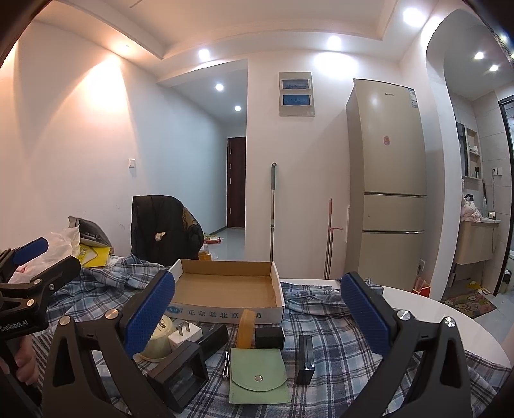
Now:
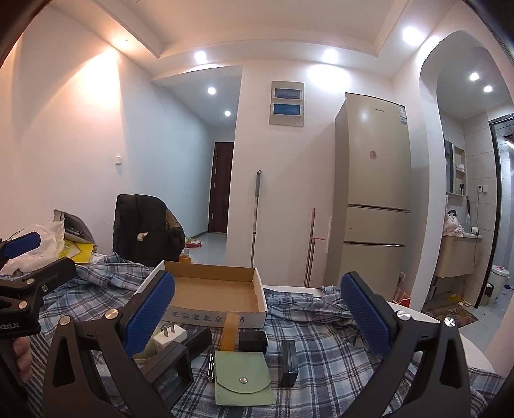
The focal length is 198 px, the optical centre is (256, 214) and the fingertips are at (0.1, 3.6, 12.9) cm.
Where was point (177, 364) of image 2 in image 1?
[191, 362]
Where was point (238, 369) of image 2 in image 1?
[254, 367]
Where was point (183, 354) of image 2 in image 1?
[196, 353]
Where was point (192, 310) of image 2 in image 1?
[209, 307]
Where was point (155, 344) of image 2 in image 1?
[170, 344]
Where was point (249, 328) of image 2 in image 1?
[266, 324]
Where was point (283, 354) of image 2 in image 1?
[299, 350]
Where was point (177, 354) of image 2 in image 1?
[190, 353]
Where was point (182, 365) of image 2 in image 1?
[197, 364]
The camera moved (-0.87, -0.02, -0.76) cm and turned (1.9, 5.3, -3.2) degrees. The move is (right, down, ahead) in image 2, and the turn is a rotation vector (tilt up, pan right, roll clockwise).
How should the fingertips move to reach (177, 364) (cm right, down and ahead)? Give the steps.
Same point in image 1: (191, 362)
Lens distortion: too large to triangulate
Depth ≈ 16.0 cm
Right of the camera ≈ -8.7 cm
Down from the camera ≈ 16.6 cm
From the fingertips = (right, down, depth) - fingertips = (-8.7, 16.6, 16.0) - (0.1, 3.6, 12.9) = (-8.8, 13.0, 3.1) cm
Between the fingers? no
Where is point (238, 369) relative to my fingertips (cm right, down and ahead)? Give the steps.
Same point in image 1: (254, 367)
Lens distortion: too large to triangulate
Depth ≈ 19.6 cm
Right of the camera ≈ -2.2 cm
Down from the camera ≈ 20.0 cm
From the fingertips = (right, down, depth) - fingertips = (-2.2, 20.0, 19.6) - (0.1, 3.6, 12.9) = (-2.3, 16.4, 6.7) cm
Between the fingers? no
